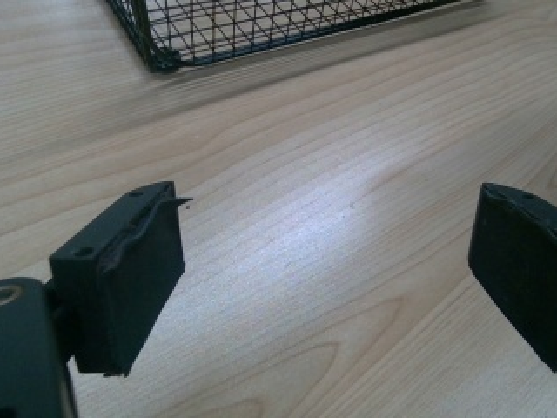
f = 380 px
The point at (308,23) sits 0.274 m from the camera.
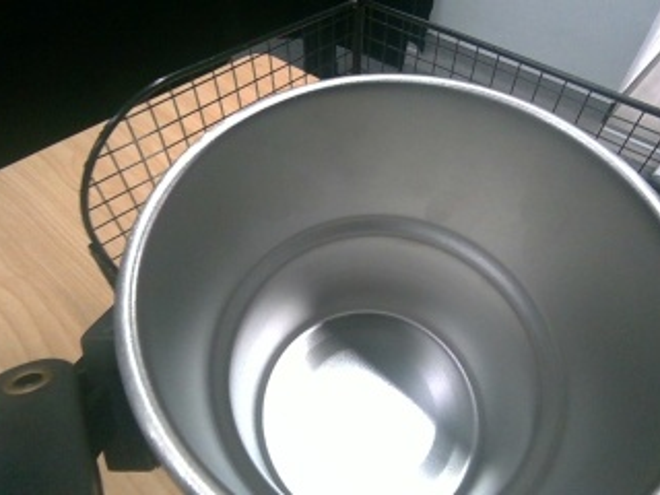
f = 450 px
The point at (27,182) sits 0.412 m from the camera.
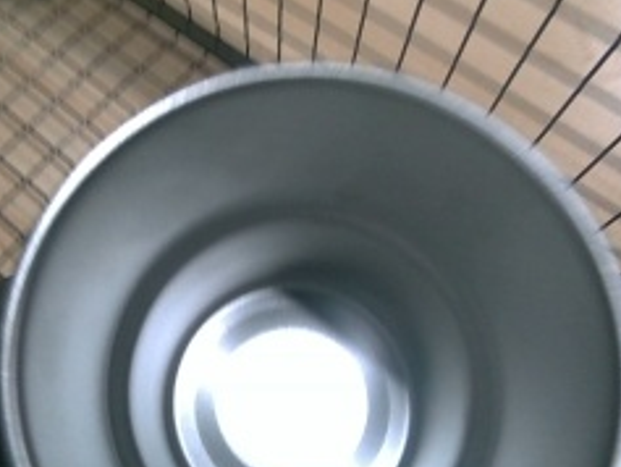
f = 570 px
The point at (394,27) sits 0.208 m from the camera.
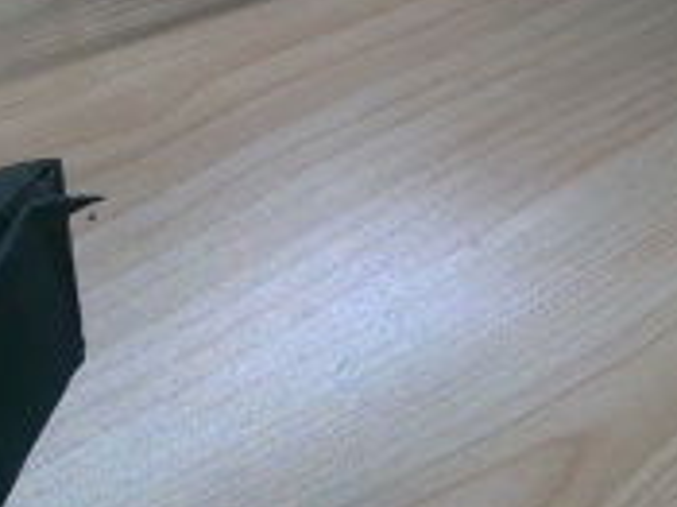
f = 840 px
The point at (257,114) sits 0.221 m from the camera.
